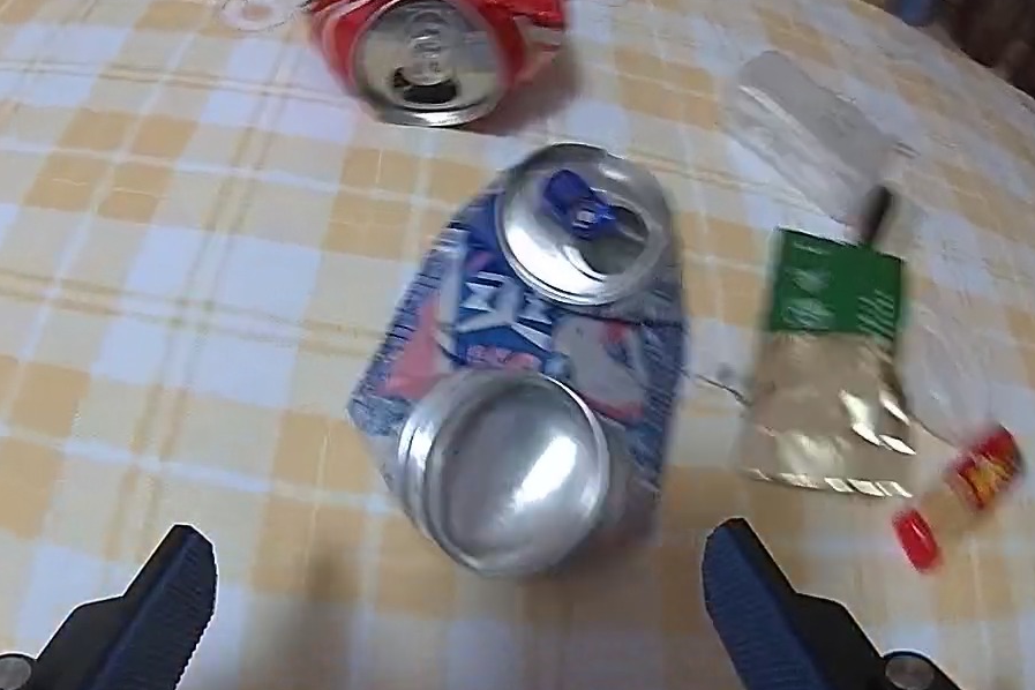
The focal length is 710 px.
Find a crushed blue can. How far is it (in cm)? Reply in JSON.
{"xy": [514, 404], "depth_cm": 17.1}
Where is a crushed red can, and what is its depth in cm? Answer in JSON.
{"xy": [436, 13], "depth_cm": 21.3}
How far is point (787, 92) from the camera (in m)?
0.282
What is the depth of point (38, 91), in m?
0.231
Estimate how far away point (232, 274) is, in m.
0.203
